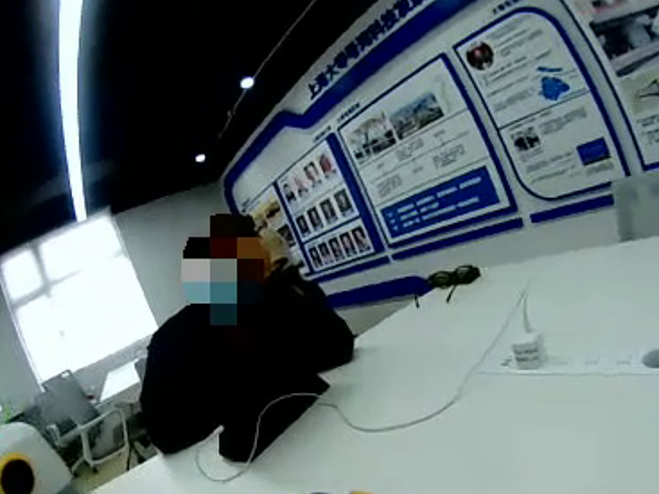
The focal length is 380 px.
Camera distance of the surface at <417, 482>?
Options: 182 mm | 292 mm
292 mm
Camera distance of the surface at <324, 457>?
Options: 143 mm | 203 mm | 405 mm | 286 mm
405 mm
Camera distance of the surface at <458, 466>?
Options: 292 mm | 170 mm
292 mm
